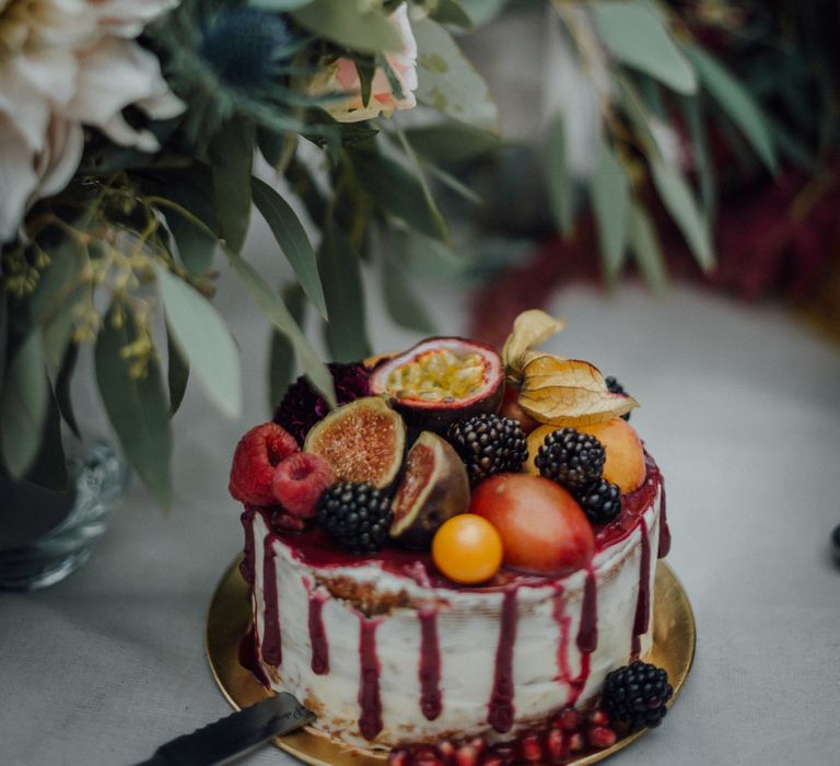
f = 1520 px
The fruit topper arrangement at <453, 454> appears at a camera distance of 51.3 centimeters.
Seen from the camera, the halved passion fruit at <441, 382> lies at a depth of 55.9 centimeters.
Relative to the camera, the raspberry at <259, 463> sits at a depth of 52.0 centimeters.
